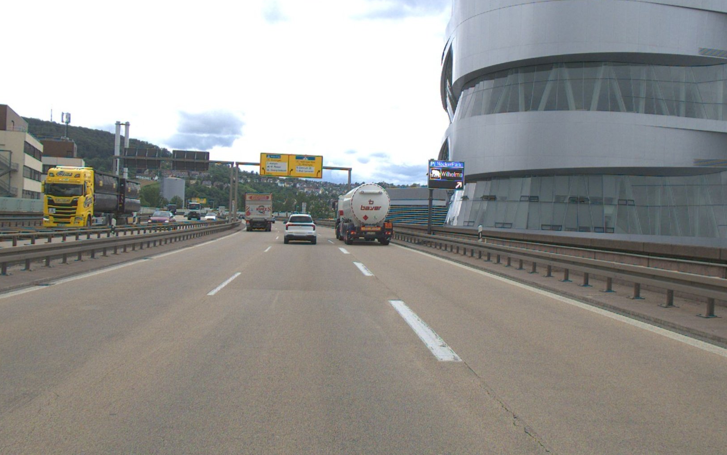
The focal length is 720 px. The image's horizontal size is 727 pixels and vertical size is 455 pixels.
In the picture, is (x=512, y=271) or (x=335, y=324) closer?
(x=335, y=324)

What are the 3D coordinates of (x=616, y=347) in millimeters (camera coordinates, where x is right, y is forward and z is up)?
(3092, 8939, -1394)

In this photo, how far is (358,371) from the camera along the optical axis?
7.39 meters

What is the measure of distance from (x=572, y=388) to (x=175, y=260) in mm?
19399

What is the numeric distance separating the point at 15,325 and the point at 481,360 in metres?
6.29

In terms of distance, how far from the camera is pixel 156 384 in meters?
6.54

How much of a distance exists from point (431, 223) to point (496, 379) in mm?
35432

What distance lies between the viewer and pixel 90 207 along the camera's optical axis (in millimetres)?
45864

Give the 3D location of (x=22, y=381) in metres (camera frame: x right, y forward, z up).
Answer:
(-3.14, 6.60, -1.35)

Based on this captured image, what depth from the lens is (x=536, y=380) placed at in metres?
7.08

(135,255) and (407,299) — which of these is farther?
(135,255)

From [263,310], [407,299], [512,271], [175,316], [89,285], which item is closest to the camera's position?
[175,316]

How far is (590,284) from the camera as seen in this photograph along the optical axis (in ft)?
54.5

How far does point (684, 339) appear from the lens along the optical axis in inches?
378

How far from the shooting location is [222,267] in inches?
843

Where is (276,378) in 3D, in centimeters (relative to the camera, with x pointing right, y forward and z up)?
(-83, 690, -136)

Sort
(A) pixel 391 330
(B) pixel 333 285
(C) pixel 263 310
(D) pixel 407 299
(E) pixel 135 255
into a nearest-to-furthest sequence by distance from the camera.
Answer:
(A) pixel 391 330, (C) pixel 263 310, (D) pixel 407 299, (B) pixel 333 285, (E) pixel 135 255

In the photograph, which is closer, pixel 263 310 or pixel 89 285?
pixel 263 310

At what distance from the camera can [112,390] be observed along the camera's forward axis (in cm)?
630

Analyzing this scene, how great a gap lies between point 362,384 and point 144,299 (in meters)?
7.41

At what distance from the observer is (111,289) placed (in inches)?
572

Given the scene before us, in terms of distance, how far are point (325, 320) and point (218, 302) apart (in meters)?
2.77

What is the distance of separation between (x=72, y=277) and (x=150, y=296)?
15.1 feet
